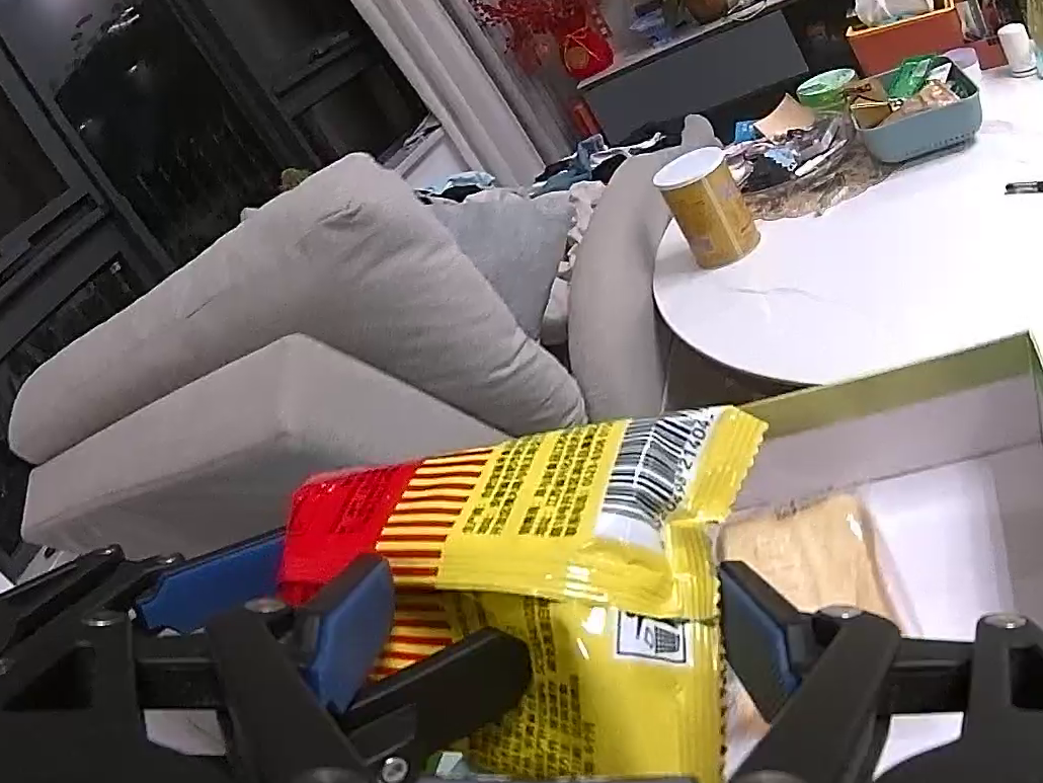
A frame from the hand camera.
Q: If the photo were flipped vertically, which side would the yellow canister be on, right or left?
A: right
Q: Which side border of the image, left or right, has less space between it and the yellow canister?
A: right
